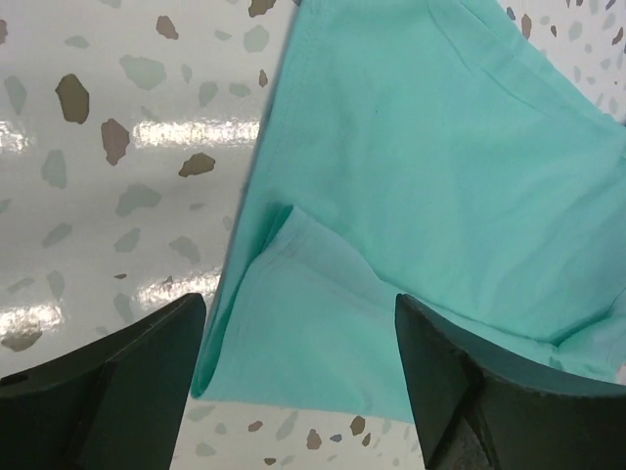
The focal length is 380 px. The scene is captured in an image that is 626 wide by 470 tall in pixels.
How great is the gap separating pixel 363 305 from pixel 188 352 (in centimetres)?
16.9

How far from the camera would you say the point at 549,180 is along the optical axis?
1.154 feet

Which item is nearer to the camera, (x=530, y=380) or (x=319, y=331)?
(x=530, y=380)

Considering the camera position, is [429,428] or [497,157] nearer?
[429,428]

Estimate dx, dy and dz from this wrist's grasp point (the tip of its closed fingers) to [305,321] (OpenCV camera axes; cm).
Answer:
(-0.1, 3.2, 10.9)

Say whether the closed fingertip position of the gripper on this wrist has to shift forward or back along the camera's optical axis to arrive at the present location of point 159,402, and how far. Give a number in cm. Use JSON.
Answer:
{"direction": "back", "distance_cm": 4.4}

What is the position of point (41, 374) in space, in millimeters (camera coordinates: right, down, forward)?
(-54, 26, 73)

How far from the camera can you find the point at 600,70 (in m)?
0.349

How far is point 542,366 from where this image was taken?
0.260 ft

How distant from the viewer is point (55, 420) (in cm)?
6.2

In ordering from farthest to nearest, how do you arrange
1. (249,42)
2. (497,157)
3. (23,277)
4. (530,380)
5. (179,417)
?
1. (497,157)
2. (249,42)
3. (23,277)
4. (179,417)
5. (530,380)

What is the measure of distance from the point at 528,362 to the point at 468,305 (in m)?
0.272

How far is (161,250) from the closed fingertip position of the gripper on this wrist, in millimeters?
94

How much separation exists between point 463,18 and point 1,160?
0.279m

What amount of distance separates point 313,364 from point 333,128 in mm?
160

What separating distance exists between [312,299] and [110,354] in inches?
6.93

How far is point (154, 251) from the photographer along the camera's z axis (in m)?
0.200

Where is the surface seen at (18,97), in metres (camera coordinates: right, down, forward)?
(-0.127, -0.059, 0.159)

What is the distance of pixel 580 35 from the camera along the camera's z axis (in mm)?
324

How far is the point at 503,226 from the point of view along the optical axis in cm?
33.5

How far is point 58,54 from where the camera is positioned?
16.2cm

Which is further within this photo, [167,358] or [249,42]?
[249,42]

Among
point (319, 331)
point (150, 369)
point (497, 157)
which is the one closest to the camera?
point (150, 369)

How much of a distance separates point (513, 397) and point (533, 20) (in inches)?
13.04

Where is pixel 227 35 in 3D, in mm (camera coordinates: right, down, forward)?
(-47, -103, 192)

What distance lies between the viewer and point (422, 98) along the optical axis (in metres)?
0.259

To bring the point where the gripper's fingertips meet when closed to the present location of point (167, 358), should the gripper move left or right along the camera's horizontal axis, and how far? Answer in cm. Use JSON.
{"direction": "left", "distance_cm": 3.6}
